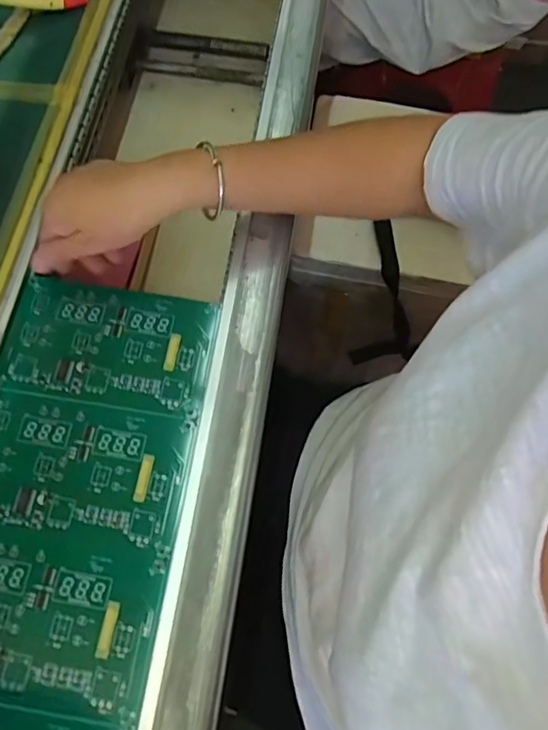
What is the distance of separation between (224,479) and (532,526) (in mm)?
224

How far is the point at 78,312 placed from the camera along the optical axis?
0.461 meters

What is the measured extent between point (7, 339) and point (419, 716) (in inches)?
15.31

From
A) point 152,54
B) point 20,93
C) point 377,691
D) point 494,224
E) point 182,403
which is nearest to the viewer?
point 377,691

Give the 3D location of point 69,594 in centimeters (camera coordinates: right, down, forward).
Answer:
(-14.5, 15.9, 39.4)

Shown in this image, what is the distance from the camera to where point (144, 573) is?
15.74 inches

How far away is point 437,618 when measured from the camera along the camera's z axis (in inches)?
10.39

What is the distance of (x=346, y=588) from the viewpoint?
338mm

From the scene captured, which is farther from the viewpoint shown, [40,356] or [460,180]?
[40,356]

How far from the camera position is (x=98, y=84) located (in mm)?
556

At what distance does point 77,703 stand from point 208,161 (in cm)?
38.4

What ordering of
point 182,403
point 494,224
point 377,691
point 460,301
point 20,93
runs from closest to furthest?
point 377,691
point 460,301
point 494,224
point 182,403
point 20,93

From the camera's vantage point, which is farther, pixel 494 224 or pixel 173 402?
pixel 173 402

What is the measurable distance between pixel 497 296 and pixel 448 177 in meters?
0.138

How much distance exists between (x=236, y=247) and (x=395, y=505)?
0.866ft

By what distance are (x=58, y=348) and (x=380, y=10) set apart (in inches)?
32.25

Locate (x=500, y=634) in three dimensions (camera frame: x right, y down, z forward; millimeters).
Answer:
(93, 110, 239)

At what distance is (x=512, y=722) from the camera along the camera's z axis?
226 mm

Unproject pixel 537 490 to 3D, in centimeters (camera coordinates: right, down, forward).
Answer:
(11.2, 5.2, 24.2)

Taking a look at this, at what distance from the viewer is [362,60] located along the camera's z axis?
94.5 cm

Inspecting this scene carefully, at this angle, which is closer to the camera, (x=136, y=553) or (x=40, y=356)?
(x=136, y=553)

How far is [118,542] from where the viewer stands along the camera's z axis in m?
0.406

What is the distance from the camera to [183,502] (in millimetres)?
413
